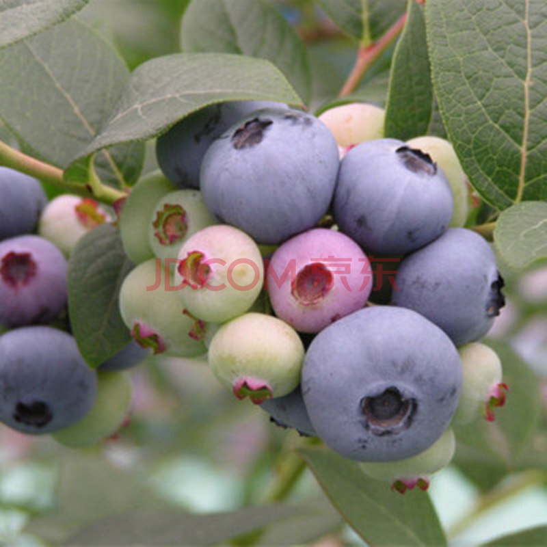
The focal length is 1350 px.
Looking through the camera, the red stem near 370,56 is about 19.5cm away.
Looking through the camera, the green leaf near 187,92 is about 14.1cm away.
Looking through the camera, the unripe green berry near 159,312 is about 14.5cm away.
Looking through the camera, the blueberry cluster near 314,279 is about 13.5cm away.
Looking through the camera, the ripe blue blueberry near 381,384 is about 12.9cm away.
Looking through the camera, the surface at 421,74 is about 15.6cm away.
